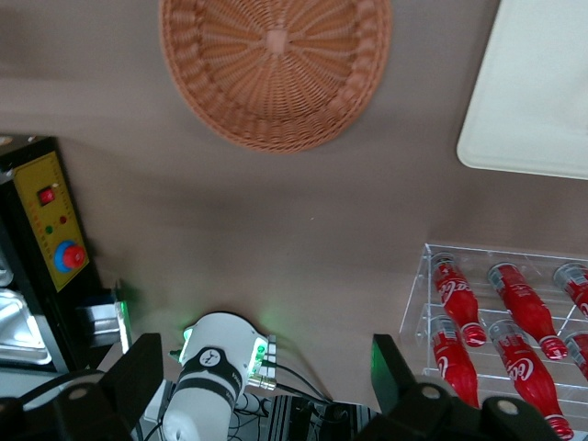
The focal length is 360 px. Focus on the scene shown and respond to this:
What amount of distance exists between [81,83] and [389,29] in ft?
1.542

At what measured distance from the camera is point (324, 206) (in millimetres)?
619

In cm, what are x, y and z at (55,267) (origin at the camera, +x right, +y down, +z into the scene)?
(-42.2, 7.4, 62.0)

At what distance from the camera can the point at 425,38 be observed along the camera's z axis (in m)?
0.479

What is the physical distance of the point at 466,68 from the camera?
1.617ft

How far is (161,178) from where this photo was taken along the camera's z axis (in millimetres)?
625

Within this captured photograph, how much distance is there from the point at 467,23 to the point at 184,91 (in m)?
0.390

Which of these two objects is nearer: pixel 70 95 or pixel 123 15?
pixel 123 15

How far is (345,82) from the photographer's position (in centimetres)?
50.3

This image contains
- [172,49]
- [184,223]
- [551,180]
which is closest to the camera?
[172,49]

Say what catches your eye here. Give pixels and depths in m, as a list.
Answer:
- basket [276,65]: 0.506 m

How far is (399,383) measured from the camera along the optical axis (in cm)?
11.2

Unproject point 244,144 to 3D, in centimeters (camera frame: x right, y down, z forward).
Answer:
(-7.5, -11.8, 51.9)

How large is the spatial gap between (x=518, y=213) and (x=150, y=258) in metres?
0.681

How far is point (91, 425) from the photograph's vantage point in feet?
0.285

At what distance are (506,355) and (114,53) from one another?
2.483 feet

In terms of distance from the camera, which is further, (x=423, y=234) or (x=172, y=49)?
(x=423, y=234)

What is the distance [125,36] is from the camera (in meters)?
0.518
